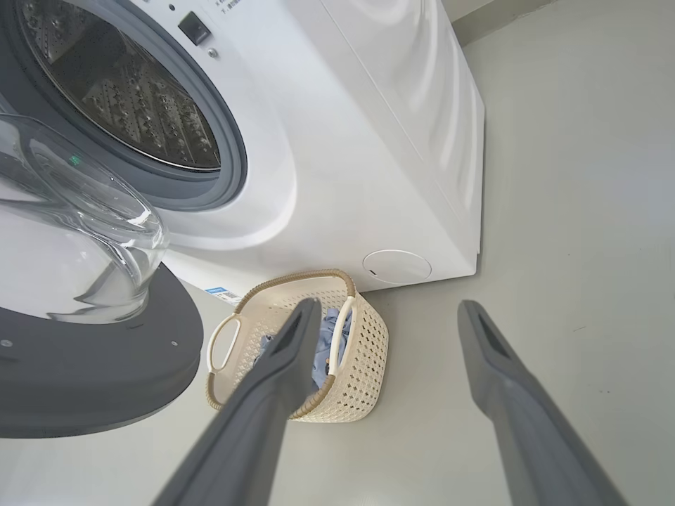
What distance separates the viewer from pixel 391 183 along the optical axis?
1.215 feet

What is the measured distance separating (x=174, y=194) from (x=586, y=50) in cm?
82.0

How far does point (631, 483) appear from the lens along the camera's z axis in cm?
27.7

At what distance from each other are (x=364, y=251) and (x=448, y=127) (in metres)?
0.227

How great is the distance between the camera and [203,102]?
0.361 m

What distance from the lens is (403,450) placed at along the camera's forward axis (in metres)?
0.440

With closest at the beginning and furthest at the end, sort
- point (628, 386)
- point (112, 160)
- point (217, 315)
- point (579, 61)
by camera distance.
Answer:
point (628, 386) < point (112, 160) < point (579, 61) < point (217, 315)

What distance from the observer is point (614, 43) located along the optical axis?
588 millimetres

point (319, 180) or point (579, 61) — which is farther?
point (579, 61)

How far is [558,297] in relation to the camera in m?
0.411

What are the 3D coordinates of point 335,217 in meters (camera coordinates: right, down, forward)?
(0.000, -0.045, 0.446)

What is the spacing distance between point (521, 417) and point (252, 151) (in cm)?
39.8

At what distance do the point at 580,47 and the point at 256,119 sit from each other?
2.335ft

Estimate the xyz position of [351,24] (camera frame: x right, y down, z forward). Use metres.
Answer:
(0.014, -0.221, 0.329)

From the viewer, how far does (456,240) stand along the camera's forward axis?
44.5 cm

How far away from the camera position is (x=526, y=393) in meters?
0.063

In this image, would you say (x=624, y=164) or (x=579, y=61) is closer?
(x=624, y=164)

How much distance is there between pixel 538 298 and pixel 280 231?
1.203 feet

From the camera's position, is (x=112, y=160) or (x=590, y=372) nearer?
(x=590, y=372)

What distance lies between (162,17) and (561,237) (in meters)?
0.522

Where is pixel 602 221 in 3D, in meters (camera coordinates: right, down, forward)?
(0.363, -0.044, 0.426)

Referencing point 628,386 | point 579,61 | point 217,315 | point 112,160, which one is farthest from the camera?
point 217,315

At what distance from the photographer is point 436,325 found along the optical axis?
20.02 inches
